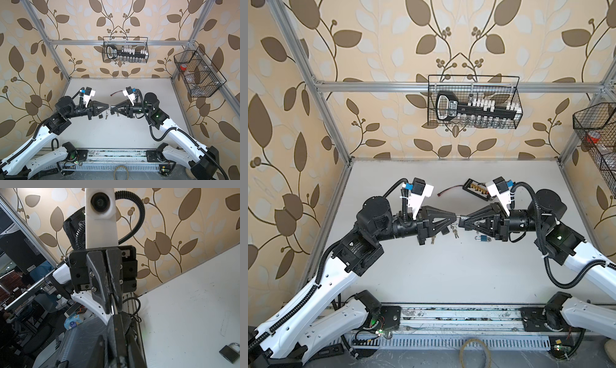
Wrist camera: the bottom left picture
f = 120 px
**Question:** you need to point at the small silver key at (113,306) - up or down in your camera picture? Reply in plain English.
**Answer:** Direction: up.

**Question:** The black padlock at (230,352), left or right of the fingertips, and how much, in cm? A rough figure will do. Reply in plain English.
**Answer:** Maybe 31cm right.

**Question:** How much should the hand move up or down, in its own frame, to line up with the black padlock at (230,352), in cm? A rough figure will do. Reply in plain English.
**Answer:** 24cm down.

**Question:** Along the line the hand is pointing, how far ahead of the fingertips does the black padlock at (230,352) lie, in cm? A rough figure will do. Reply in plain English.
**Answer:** Something like 13cm.

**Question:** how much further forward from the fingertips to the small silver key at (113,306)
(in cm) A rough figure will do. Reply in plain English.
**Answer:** About 2cm, forward only.

